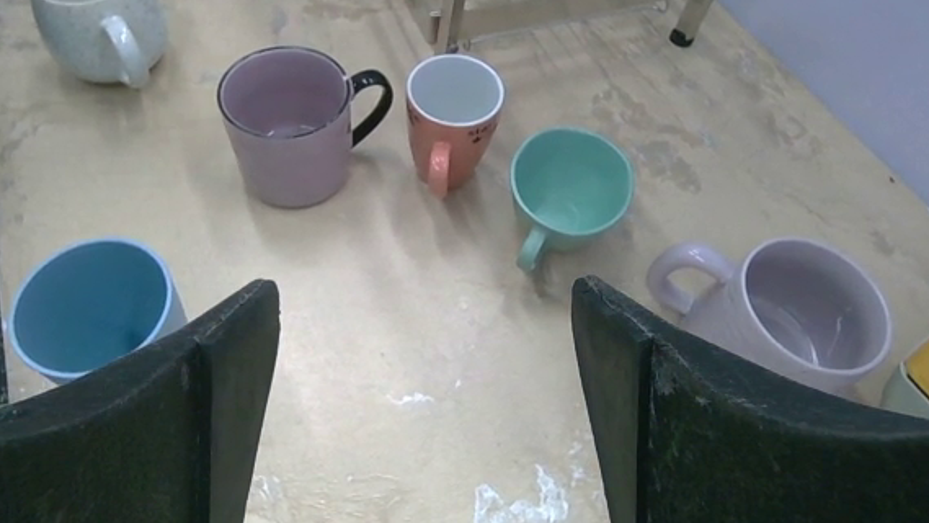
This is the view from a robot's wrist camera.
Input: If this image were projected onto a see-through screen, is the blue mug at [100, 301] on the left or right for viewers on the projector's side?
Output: left
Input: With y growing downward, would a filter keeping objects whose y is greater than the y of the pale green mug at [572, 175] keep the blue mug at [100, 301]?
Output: yes
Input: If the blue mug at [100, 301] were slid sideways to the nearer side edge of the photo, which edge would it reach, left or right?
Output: left
